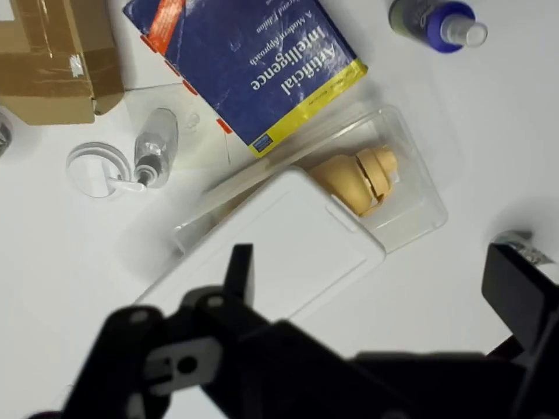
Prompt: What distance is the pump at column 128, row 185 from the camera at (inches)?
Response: 18.0 inches

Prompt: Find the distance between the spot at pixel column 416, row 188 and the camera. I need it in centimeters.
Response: 62.8 centimeters

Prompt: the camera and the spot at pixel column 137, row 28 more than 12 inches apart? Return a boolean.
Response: True

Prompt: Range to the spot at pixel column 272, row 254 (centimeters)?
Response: 57.5 centimeters

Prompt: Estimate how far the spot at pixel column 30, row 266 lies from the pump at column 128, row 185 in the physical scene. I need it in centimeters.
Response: 36.6 centimeters

